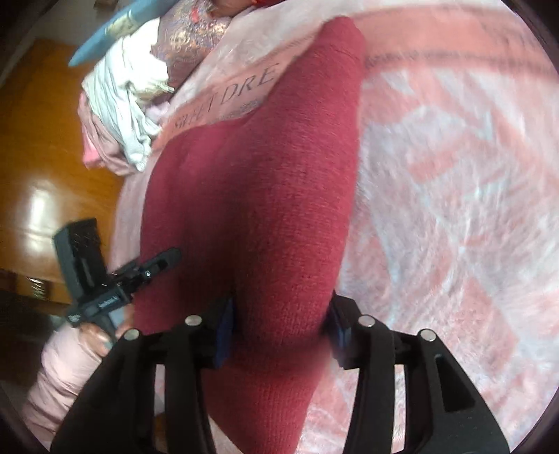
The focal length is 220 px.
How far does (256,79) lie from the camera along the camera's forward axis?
9.49 inches

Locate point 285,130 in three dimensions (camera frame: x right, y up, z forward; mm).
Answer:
(3, 46, 92)

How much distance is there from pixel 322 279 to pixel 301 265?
0.036 ft

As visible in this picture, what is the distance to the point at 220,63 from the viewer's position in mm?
369

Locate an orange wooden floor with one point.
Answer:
(38, 167)

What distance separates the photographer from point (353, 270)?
0.405 feet

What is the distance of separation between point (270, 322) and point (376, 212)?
88mm

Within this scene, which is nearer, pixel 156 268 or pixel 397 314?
pixel 397 314

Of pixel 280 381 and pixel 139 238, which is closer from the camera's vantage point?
pixel 280 381

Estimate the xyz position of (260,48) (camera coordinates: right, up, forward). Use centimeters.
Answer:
(-3.4, 31.3, 27.3)

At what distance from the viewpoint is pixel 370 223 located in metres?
0.12

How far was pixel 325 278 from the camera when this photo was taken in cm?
8.4

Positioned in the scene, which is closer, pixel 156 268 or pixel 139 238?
pixel 156 268

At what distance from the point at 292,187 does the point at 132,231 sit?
56.9cm

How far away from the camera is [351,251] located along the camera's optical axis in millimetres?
126

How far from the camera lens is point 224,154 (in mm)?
139

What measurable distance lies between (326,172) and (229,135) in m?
0.12

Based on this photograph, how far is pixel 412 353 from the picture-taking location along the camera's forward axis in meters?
0.06
